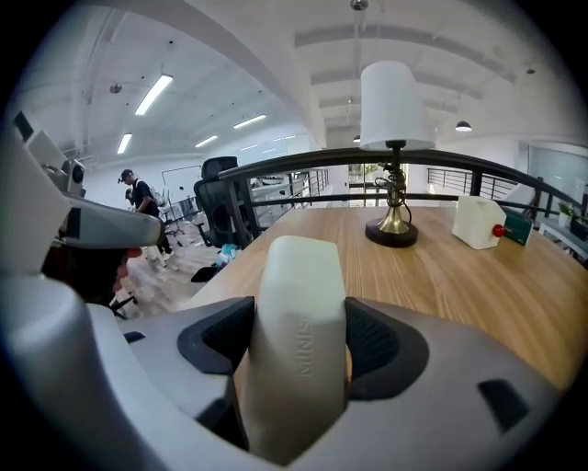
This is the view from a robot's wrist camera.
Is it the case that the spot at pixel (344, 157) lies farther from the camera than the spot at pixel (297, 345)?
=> Yes.
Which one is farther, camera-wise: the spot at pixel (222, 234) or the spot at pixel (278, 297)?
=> The spot at pixel (222, 234) is further.
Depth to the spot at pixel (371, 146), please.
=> 27.1 centimetres, roughly.
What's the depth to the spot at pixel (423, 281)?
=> The depth is 16.9 centimetres.
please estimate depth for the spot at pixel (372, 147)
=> It's roughly 28.2 centimetres from the lens.
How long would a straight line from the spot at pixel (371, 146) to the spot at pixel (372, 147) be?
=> It comes to 1.5 centimetres.
